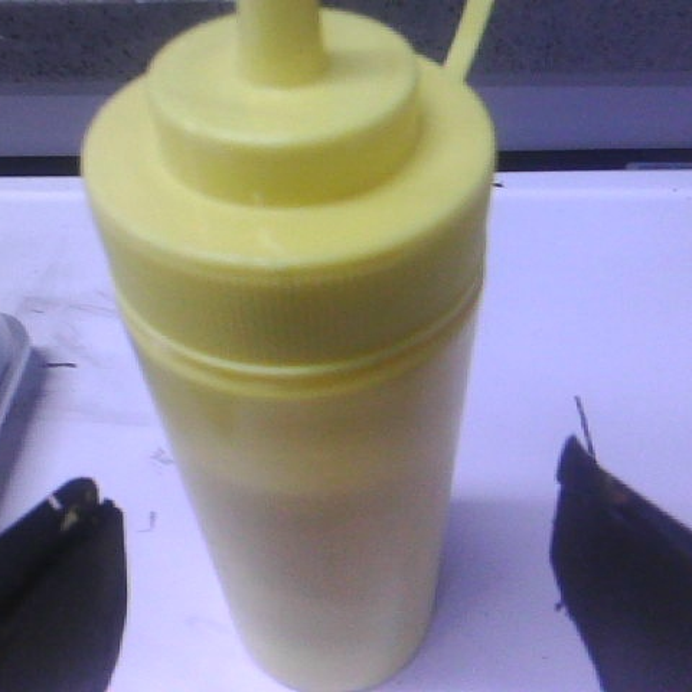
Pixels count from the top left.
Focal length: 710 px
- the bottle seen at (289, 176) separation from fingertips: 2 inches
